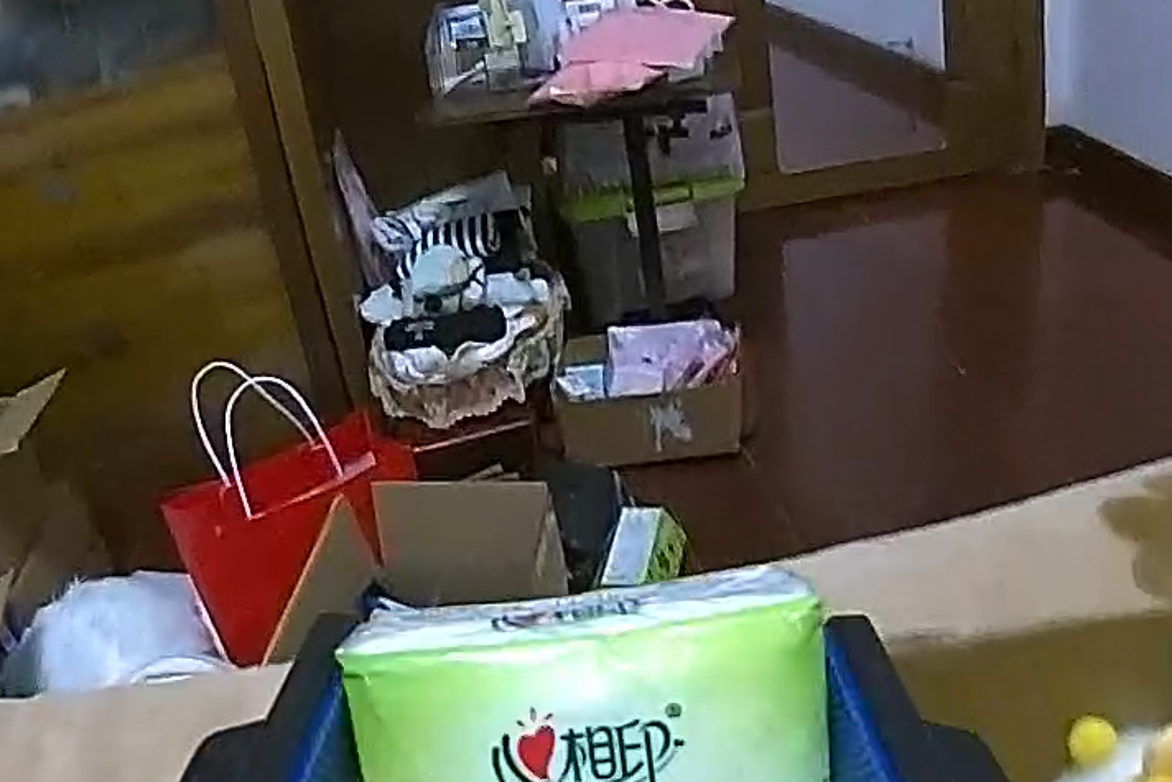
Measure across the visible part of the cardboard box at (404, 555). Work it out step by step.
Real size ≈ 22.3 cm
Opposite edges: (299, 580), (556, 520)
Size in the image = √((556 - 299)² + (580 - 520)²) = 264 px
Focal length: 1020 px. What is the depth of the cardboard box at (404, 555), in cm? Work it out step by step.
Distance = focal length × real size / size in the image = 1020 × 22.3 / 264 = 86.2 cm
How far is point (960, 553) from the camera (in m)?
0.470
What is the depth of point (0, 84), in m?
1.189
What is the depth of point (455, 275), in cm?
129.3
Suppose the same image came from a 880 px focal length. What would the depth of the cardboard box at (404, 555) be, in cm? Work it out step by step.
Distance = focal length × real size / size in the image = 880 × 22.3 / 264 = 74.3 cm
